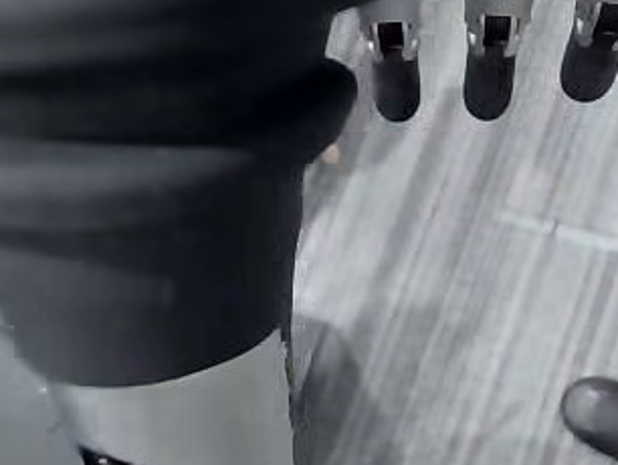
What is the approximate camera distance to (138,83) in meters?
0.046

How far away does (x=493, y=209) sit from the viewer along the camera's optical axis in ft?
2.089

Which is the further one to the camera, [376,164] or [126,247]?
[376,164]

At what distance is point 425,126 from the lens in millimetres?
705

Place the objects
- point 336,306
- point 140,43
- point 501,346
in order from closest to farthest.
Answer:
point 140,43 < point 501,346 < point 336,306

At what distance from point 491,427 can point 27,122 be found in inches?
23.67

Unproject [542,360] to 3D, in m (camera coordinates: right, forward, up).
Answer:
(0.229, 0.571, -0.127)

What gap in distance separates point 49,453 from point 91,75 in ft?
1.411

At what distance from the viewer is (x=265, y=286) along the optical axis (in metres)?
0.057

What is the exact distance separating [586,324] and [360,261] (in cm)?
25.9

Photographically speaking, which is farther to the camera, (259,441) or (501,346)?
(501,346)

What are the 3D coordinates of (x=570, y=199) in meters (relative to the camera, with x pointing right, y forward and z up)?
(0.270, 0.599, 0.035)

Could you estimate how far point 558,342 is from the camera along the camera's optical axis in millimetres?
568

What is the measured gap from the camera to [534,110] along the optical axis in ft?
2.113

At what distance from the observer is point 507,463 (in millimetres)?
563

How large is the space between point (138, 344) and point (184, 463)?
1.4 centimetres

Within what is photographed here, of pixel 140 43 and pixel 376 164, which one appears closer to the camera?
pixel 140 43

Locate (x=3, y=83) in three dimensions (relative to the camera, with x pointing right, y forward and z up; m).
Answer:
(-0.020, 0.046, 0.010)

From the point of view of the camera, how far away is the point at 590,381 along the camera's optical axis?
52.9cm

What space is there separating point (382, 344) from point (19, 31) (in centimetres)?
63.8

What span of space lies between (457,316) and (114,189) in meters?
0.610

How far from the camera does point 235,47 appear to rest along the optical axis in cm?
4.7

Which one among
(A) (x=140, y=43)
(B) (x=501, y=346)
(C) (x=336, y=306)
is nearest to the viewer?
(A) (x=140, y=43)
